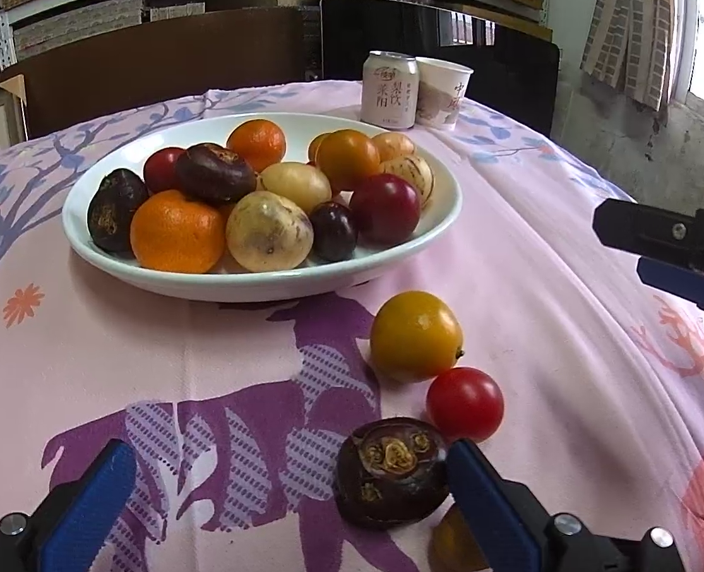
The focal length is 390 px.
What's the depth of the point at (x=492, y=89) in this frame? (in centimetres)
I'd say 140.4 cm.
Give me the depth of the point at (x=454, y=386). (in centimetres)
It's 13.4 cm away.
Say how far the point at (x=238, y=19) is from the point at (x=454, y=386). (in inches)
Around 45.3 in, point to point.
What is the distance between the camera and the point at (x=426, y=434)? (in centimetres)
Approximately 11.7 cm.
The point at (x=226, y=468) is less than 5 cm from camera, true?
no
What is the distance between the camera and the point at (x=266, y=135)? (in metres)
0.268 m.
